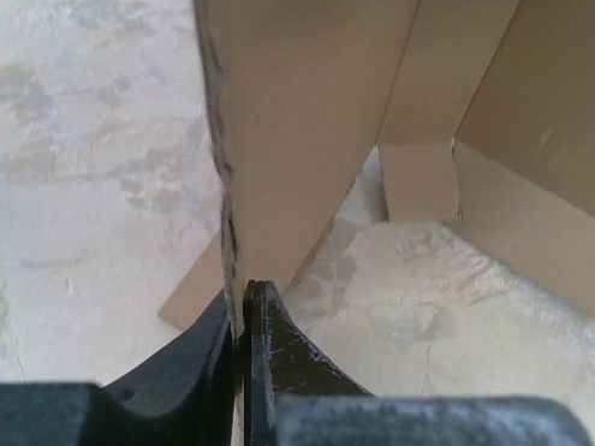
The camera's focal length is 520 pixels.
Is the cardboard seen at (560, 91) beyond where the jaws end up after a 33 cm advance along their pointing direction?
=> No
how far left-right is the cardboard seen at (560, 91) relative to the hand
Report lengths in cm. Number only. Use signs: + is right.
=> 16.8
